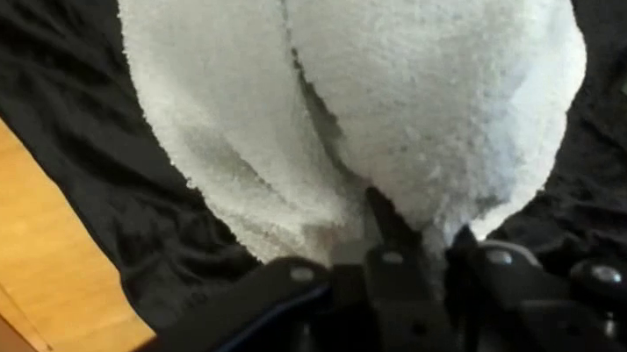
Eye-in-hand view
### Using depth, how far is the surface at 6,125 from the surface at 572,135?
0.353 m

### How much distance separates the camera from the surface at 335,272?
0.126 m

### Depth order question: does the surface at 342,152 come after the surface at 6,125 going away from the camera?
No

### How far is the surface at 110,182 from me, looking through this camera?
0.397 m

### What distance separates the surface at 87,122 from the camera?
0.377 m

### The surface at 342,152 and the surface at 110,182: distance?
0.283 m

